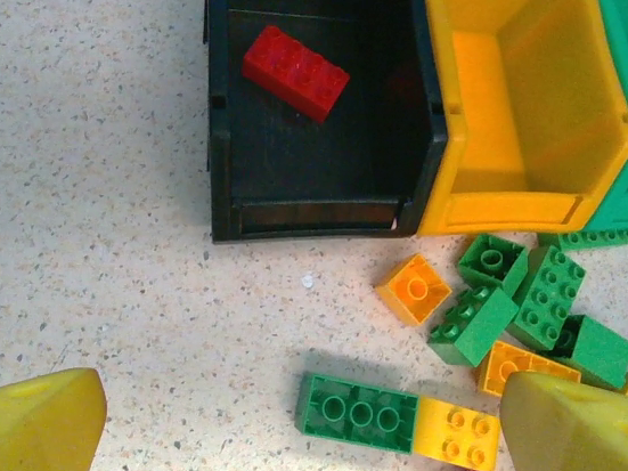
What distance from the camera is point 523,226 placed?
11.23 inches

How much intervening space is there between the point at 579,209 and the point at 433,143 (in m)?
0.125

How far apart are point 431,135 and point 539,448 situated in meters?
0.176

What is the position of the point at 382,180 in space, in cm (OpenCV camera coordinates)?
(4.4, -3.5, 28.6)

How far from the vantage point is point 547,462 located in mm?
79

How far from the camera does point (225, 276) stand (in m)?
0.264

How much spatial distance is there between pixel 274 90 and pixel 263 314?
14.5 cm

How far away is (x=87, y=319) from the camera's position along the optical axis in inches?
9.40

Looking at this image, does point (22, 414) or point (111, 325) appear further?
point (111, 325)

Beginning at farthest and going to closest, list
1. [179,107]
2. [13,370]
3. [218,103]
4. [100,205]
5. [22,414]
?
[179,107] > [100,205] > [13,370] > [218,103] > [22,414]

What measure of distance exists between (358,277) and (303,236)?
0.181 feet

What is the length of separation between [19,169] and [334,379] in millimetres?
215

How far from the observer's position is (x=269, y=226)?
0.802 ft

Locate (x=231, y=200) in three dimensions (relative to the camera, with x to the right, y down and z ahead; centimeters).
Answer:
(-4.2, -1.8, 22.8)

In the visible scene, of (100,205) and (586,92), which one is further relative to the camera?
(586,92)

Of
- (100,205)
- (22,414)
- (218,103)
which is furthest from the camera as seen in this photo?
(100,205)

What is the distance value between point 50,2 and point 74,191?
5.05 inches

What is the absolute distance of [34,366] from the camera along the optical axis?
0.746 feet

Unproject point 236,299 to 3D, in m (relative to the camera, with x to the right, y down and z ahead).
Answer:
(-0.046, 0.038, 0.262)

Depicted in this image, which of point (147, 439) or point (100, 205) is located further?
point (100, 205)

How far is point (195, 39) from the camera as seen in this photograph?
293 mm

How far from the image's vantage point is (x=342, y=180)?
0.963ft

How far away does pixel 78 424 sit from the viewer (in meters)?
0.083
